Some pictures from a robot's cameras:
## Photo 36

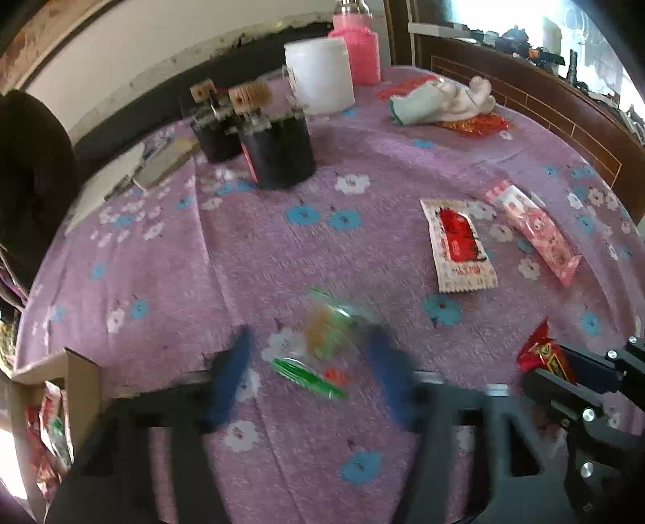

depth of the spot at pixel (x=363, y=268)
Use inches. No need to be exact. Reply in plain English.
Somewhere near 6 inches.
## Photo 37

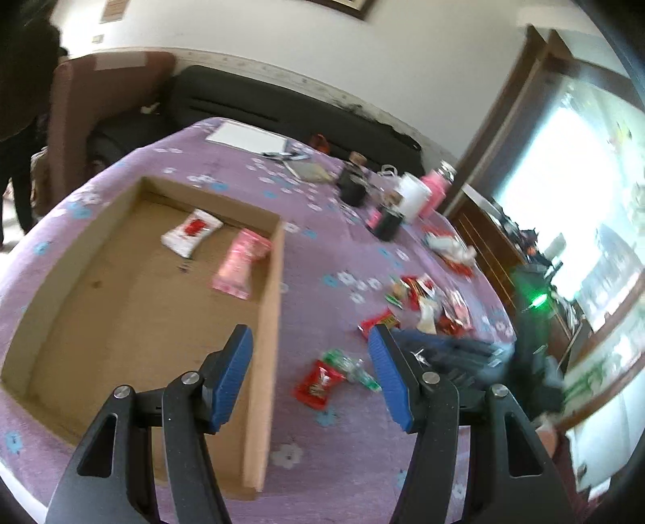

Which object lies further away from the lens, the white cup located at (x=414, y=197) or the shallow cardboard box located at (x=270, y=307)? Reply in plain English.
That would be the white cup.
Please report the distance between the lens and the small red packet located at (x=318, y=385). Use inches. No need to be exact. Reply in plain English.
About 8 inches.
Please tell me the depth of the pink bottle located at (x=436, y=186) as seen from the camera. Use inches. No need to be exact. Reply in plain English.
24 inches, roughly.
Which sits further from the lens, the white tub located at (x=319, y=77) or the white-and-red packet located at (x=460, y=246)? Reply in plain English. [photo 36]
The white tub is more distant.
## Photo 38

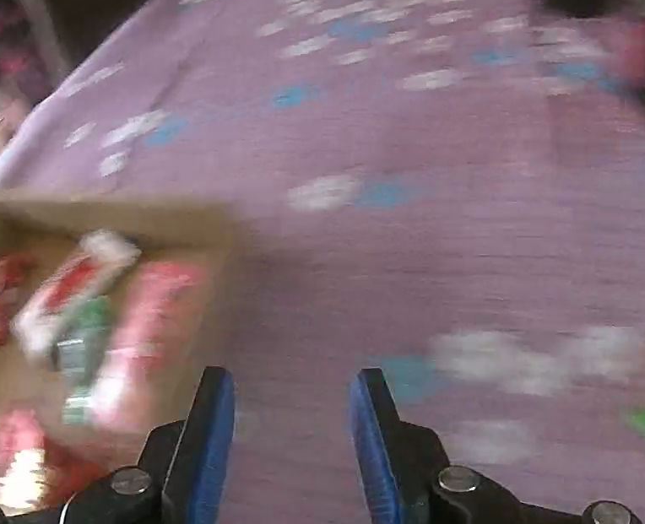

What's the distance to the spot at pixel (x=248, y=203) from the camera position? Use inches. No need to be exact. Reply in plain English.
10 inches, roughly.
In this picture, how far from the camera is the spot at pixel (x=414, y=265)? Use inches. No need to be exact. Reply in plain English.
The depth is 8 inches.
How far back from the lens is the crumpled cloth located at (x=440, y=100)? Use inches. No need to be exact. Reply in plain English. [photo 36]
It's roughly 8 inches from the lens.
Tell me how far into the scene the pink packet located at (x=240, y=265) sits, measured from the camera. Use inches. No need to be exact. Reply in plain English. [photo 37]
Somewhere near 10 inches.
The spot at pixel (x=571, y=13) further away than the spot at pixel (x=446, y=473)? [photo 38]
Yes
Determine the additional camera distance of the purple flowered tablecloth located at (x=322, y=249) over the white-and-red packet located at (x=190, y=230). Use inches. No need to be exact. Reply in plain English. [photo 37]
Estimated 4 inches.
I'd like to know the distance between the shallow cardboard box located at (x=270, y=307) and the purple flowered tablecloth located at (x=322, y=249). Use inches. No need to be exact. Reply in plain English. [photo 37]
Estimated: 6 inches.
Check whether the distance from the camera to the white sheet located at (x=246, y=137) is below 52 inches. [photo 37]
Yes
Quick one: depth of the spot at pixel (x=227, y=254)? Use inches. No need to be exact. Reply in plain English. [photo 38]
Close to 8 inches.
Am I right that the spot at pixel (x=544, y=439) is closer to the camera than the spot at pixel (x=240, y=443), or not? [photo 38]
Yes
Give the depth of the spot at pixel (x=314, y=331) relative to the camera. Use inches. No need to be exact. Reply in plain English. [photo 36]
Its depth is about 5 inches.
